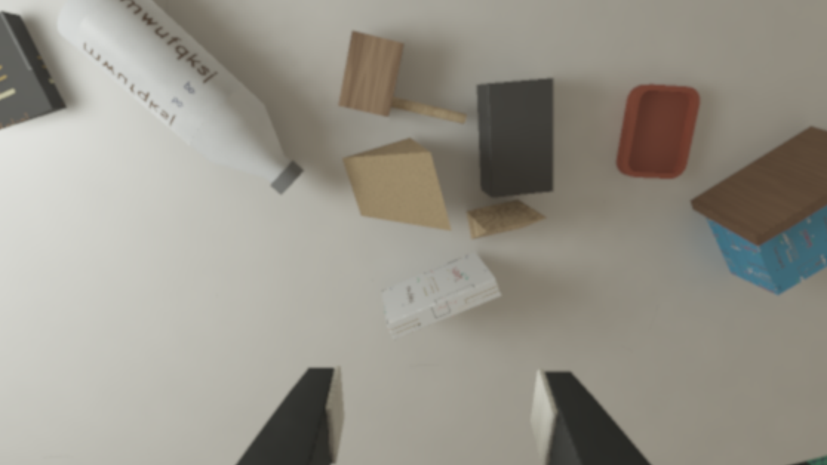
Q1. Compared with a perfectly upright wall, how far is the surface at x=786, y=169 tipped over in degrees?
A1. 15

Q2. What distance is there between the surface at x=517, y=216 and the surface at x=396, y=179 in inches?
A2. 5

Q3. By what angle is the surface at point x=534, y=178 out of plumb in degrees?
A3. 90

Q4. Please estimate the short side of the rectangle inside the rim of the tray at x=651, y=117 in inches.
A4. 2

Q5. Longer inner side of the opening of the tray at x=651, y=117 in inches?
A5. 3

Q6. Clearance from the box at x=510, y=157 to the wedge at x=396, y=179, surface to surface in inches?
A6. 2

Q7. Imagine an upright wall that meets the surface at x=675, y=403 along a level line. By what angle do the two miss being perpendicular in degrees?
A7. 0

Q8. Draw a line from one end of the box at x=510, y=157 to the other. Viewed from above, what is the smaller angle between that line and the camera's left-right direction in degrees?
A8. 85

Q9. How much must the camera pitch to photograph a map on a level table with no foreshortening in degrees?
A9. 16

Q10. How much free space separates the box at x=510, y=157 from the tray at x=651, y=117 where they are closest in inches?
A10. 3

